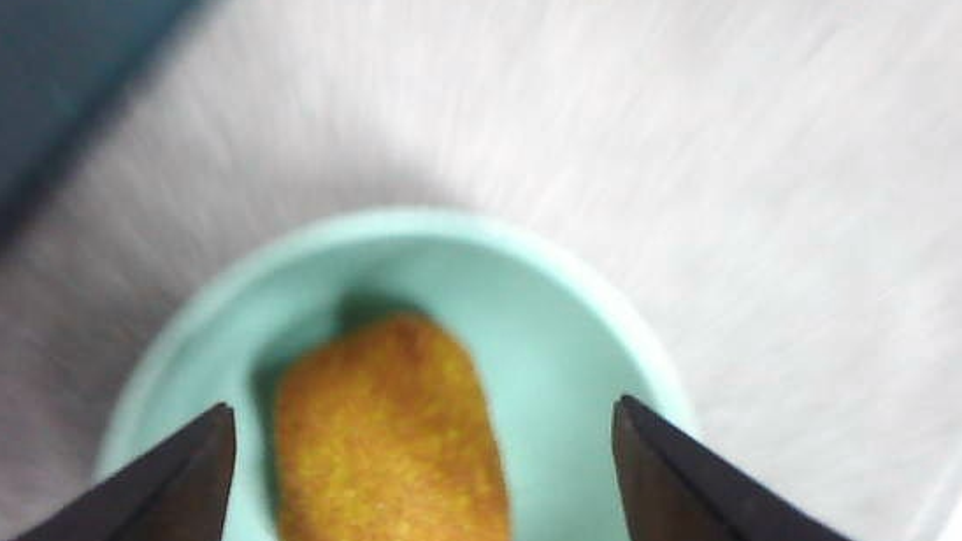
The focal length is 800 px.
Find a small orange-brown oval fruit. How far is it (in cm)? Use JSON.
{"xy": [392, 476], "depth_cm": 16.6}
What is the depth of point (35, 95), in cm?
20.7
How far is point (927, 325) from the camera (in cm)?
23.8
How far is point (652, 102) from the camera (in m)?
0.24
